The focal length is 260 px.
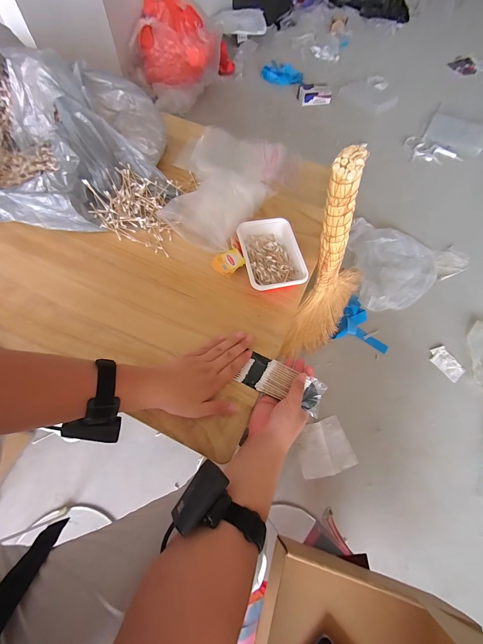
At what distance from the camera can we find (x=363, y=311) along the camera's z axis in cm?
104.8

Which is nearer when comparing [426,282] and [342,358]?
[342,358]

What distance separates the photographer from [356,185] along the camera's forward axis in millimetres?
342

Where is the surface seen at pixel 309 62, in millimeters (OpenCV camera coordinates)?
(473, -1795, 1873)

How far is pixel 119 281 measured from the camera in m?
0.53

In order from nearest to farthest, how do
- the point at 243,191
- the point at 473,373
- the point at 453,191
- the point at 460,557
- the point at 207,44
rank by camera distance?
the point at 243,191, the point at 460,557, the point at 473,373, the point at 453,191, the point at 207,44

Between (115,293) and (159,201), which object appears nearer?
(115,293)

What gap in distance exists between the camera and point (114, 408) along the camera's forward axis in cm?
33.1

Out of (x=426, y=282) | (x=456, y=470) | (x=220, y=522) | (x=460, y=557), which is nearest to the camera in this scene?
(x=220, y=522)

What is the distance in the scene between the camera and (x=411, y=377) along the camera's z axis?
951mm

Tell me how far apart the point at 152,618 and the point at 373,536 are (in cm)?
68.5

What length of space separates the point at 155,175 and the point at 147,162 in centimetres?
4.0

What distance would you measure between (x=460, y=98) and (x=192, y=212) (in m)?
2.15

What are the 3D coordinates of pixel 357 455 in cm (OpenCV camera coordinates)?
(37.7, 43.4, 84.7)

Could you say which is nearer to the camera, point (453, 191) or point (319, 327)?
point (319, 327)

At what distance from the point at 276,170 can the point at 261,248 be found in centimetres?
24.7

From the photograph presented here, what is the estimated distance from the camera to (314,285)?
685 millimetres

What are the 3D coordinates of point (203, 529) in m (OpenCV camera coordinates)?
(-0.042, 0.226, 0.280)

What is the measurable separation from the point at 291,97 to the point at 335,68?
1.809 feet

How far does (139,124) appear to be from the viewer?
63.6 cm

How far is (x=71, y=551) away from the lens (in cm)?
33.9

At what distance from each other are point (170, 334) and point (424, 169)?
167.1 centimetres

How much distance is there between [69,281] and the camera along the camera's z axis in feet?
1.72
